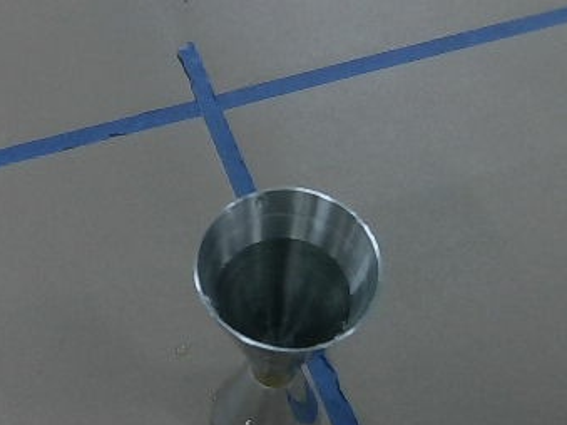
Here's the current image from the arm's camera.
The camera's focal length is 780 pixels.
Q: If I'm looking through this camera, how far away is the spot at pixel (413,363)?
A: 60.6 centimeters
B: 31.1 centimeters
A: B: 31.1 centimeters
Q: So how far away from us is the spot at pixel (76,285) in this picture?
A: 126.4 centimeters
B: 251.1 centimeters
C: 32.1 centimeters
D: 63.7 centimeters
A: C: 32.1 centimeters
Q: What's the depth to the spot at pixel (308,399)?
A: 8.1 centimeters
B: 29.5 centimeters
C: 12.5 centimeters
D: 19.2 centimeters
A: B: 29.5 centimeters
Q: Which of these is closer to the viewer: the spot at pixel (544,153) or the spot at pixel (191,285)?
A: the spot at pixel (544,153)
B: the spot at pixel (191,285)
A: B: the spot at pixel (191,285)
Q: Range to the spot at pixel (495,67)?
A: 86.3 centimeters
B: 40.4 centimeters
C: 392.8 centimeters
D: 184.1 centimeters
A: B: 40.4 centimeters
